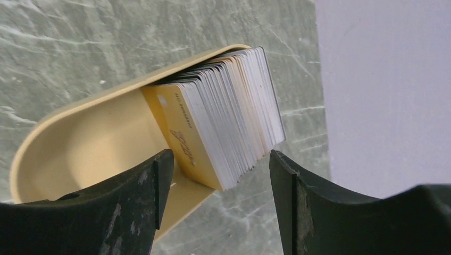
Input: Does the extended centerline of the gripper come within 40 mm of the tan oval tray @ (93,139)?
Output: no
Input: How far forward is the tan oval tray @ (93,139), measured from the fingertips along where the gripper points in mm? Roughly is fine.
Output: around 13 mm
